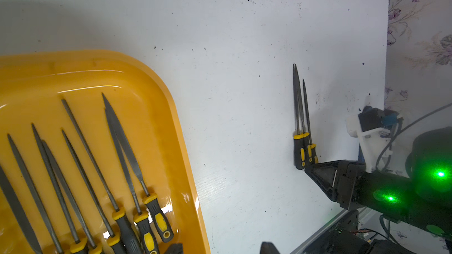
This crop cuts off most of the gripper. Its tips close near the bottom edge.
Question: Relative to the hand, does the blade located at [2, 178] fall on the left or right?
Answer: For the blade located at [2, 178], it's left.

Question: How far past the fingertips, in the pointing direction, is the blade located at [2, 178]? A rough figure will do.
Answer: Approximately 7 cm.

